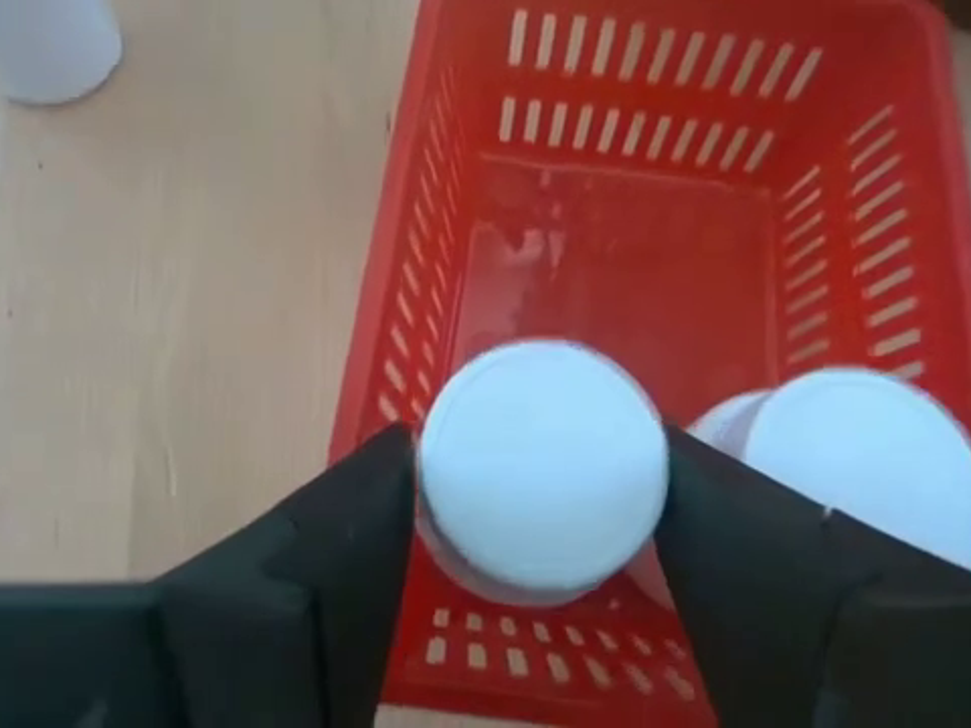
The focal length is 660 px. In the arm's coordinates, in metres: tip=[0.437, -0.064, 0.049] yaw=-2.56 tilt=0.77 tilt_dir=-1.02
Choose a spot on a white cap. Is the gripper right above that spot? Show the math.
White cap: at (541, 445)
Where the gripper would land: (529, 474)
Error right in the picture ~ 0.000 m
Error up in the picture ~ 0.000 m
Picture right, in the arm's axes = (cos(yaw), sin(yaw)) = (cos(-2.56), sin(-2.56)) = (-0.836, -0.549)
Picture up, in the arm's axes = (-sin(yaw), cos(yaw)) = (0.549, -0.836)
Move = error right * picture right + error up * picture up = 0.000 * (-0.836, -0.549) + 0.000 * (0.549, -0.836) = (0.000, 0.000) m
Target = tip + move = (0.437, -0.064) + (0.000, 0.000) = (0.437, -0.064) m
Length of the move = sqrt(0.000**2 + 0.000**2) = 0.000 m
Lined up (within 0.02 m)? 0.000 < 0.02, so yes
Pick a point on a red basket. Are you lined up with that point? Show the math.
Red basket: at (676, 195)
Where the gripper would land: (529, 474)
Error right in the picture ~ 0.051 m
Error up in the picture ~ 0.094 m
Picture right, in the arm's axes = (cos(yaw), sin(yaw)) = (cos(-2.56), sin(-2.56)) = (-0.836, -0.549)
Picture up, in the arm's axes = (-sin(yaw), cos(yaw)) = (0.549, -0.836)
Move = error right * picture right + error up * picture up = 0.051 * (-0.836, -0.549) + 0.094 * (0.549, -0.836) = (0.009, -0.107) m
Target = tip + move = (0.437, -0.064) + (0.009, -0.107) = (0.446, -0.171) m
Length of the move = sqrt(0.009**2 + (-0.107)**2) = 0.107 m
Lined up (within 0.02 m)? 0.107 >= 0.02, so no
